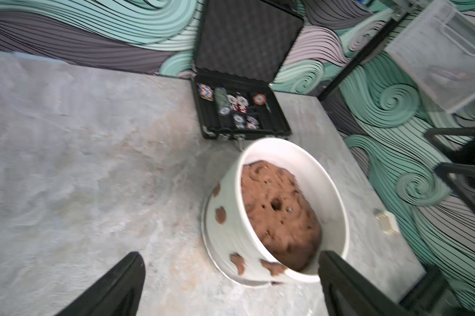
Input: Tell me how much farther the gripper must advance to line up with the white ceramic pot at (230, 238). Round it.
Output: 12 centimetres.
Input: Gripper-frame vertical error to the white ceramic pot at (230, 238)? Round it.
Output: 12 centimetres down.
